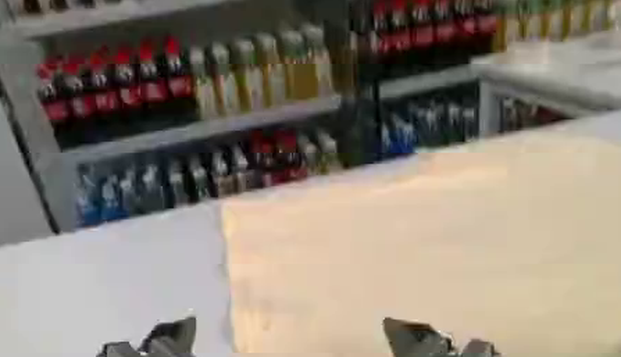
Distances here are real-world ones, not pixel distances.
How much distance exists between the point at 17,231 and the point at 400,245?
1968mm

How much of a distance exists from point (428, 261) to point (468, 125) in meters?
1.194

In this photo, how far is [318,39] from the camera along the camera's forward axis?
4.599 ft

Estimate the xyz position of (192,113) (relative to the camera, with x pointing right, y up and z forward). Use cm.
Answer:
(-36.0, 19.6, 137.9)

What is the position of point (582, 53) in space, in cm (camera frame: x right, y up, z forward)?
(67.2, 30.7, 123.7)

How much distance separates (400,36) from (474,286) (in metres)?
1.163

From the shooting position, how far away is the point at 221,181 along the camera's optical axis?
1.422m

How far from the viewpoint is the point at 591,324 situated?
36.9 cm

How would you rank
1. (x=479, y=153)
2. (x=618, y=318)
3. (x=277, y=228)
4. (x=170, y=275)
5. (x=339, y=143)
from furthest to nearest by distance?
(x=339, y=143), (x=479, y=153), (x=277, y=228), (x=170, y=275), (x=618, y=318)

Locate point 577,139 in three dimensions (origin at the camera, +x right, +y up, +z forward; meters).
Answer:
(0.389, 0.055, 0.719)

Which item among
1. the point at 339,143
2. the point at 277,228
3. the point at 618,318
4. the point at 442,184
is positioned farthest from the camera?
the point at 339,143

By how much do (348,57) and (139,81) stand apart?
0.600m

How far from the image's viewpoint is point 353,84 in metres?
1.368

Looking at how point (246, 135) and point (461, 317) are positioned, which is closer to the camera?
point (461, 317)

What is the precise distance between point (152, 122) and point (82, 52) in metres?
0.406

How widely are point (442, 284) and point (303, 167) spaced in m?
1.080

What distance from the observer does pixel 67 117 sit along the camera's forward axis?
1.269 metres

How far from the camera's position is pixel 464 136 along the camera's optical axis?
5.212 ft

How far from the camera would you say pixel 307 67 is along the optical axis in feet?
4.638

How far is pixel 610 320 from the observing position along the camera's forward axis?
37.2 cm

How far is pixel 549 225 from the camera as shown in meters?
0.509

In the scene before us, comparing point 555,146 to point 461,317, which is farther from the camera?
point 555,146
